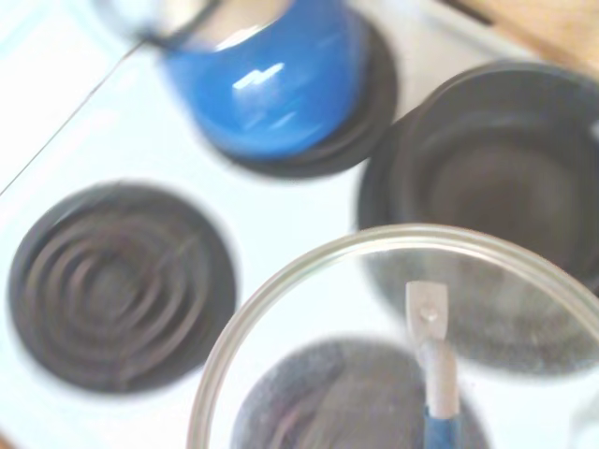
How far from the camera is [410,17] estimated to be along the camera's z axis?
530 mm

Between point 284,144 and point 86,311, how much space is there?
0.214 m

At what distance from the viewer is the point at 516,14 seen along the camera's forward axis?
1.701 feet

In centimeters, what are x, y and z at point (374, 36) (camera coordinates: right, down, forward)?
(6.1, -17.4, 51.3)

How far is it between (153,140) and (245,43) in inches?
6.45

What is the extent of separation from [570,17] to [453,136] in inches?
6.49

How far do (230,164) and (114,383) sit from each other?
0.675ft

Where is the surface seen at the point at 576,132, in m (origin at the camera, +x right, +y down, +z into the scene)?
(0.220, -0.078, 0.464)

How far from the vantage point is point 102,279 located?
47.5cm

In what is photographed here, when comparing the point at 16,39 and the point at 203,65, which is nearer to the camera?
the point at 203,65

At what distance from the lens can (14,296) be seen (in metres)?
0.477

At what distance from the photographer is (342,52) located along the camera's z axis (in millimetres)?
432

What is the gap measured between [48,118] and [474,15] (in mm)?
412

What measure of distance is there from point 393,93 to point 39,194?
0.333 metres

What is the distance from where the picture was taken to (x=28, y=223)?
1.668 ft

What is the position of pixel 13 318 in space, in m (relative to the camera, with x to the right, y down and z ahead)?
(-0.244, 0.076, 0.471)

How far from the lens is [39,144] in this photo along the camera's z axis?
1.744ft

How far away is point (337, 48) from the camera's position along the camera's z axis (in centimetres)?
42.8

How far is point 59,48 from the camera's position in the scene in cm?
56.2
